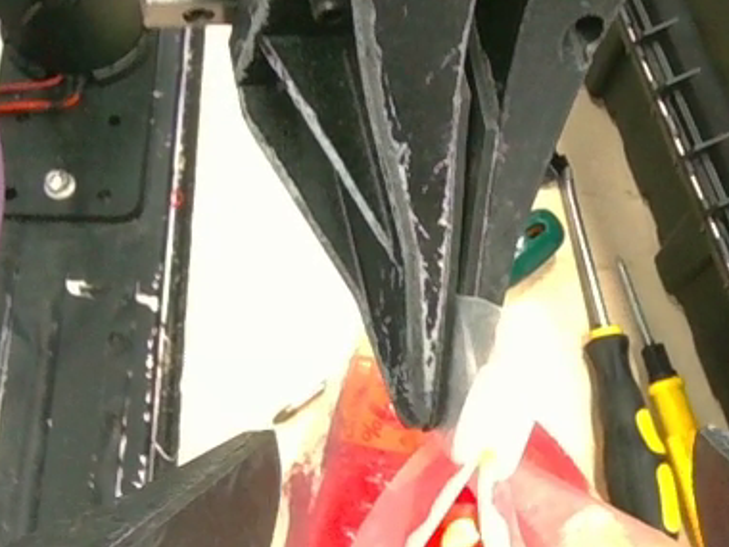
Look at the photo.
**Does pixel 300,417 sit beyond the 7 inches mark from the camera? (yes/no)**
yes

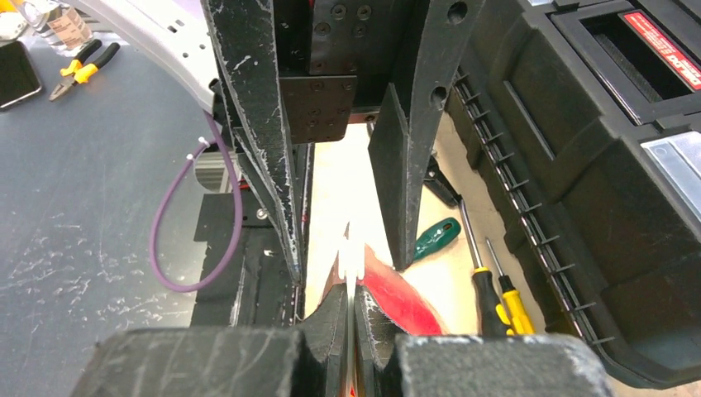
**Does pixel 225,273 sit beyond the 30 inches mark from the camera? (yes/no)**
no

